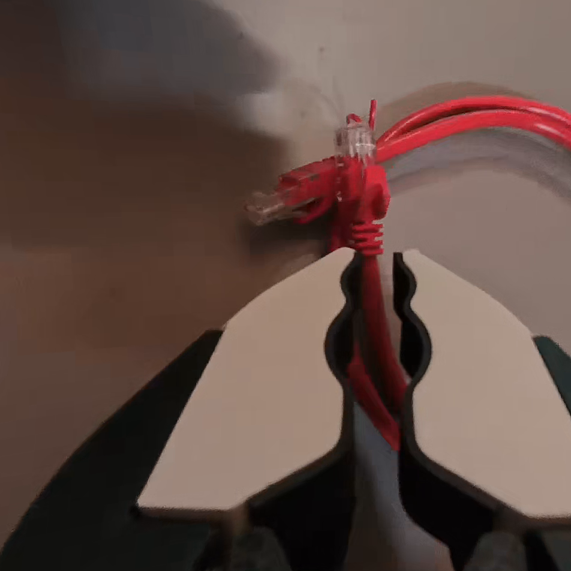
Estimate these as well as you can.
How much farther than point (x=141, y=355) is point (x=525, y=102) from the camera?
Answer: From the viewpoint, point (x=525, y=102) is farther than point (x=141, y=355) by approximately 3.1 cm.
How much farther than point (x=520, y=352) is point (x=240, y=300) from the camera?
Answer: From the viewpoint, point (x=240, y=300) is farther than point (x=520, y=352) by approximately 6.8 cm.
How much farther than point (x=345, y=318) is point (x=54, y=396) from the camera?
Answer: From the viewpoint, point (x=54, y=396) is farther than point (x=345, y=318) by approximately 3.7 cm.
Give me the depth of point (x=336, y=553).
Answer: The camera sees point (x=336, y=553) at a depth of 13.4 cm.
Measure how far point (x=336, y=553) and point (x=54, y=396) are from each other.
Answer: Between point (x=336, y=553) and point (x=54, y=396), the distance is 8.6 cm.
how far away is point (x=345, y=318) from point (x=141, y=355)
Answer: Measured point to point, point (x=141, y=355) and point (x=345, y=318) are 6.8 cm apart.
